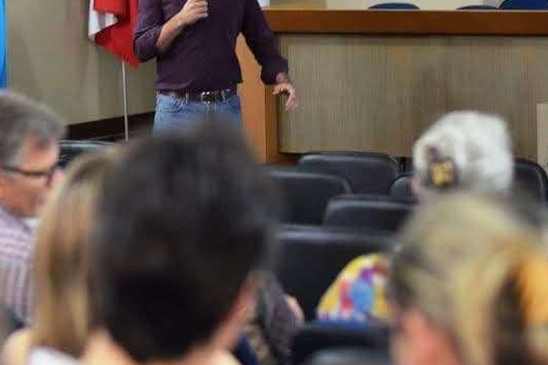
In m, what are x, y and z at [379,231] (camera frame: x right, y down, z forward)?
(0.23, 0.11, 5.52)

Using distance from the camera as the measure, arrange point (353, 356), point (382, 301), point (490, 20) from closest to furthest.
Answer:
1. point (353, 356)
2. point (382, 301)
3. point (490, 20)

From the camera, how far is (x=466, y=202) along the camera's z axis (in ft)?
8.15

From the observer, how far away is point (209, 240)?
2.53 meters

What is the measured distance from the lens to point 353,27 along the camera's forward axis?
41.3 ft

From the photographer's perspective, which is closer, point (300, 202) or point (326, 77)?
point (300, 202)

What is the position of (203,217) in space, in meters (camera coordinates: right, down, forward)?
(-0.07, 0.03, 2.53)

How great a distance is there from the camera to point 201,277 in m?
2.52

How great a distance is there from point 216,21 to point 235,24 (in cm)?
13

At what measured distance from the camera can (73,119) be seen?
17.0 m

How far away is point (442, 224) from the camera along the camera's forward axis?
244cm

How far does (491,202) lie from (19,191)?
277cm

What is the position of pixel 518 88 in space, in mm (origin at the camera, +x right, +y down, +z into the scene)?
(1182, -454, 12187)

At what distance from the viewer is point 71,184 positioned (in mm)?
3412

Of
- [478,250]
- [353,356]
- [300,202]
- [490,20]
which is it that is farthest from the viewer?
[490,20]

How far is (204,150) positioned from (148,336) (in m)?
0.20

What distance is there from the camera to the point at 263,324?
4.26m

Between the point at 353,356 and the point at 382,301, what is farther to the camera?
the point at 382,301

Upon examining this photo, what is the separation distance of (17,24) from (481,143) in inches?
453

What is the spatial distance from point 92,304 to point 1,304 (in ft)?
5.76

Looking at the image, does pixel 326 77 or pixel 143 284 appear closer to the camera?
pixel 143 284

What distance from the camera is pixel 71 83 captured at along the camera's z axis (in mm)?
16917

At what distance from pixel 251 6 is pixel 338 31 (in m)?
2.10
